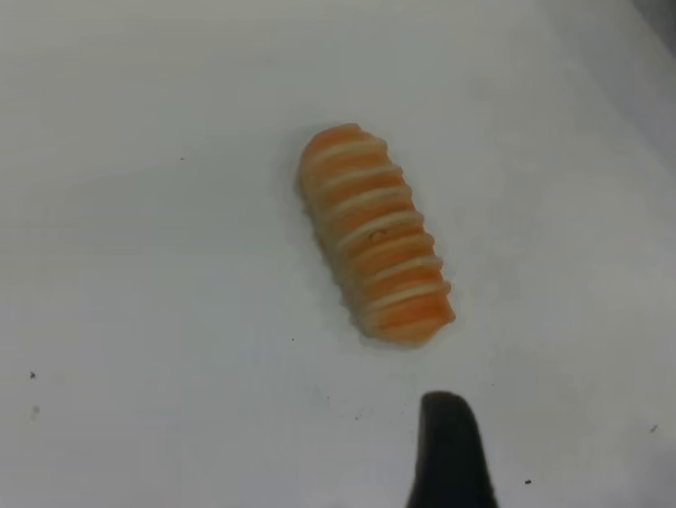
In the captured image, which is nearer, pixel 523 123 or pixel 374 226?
pixel 374 226

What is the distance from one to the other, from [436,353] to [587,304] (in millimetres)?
106

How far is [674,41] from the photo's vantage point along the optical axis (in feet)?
1.867

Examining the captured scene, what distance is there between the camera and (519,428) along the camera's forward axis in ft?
1.499

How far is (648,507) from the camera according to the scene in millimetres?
450

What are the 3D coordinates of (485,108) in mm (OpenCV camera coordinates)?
(102, -101, 532)

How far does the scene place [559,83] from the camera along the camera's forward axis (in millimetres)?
546

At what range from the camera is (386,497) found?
95mm

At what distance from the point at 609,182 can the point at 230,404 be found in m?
0.294

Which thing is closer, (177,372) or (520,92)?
(177,372)

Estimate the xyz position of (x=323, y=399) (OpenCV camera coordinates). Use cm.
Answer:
(-0.8, 8.7, 44.7)

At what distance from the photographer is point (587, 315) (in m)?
0.488

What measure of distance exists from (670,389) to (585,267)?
0.300 ft

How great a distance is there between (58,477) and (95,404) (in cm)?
4.3

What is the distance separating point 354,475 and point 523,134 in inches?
10.16

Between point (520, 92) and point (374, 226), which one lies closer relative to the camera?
point (374, 226)

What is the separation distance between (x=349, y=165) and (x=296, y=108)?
0.248 feet

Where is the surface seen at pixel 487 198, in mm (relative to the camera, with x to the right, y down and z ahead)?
(99, -37, 508)

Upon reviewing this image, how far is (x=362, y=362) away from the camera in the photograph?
459 millimetres

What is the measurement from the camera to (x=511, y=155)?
0.522 m

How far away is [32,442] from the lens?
16.45 inches
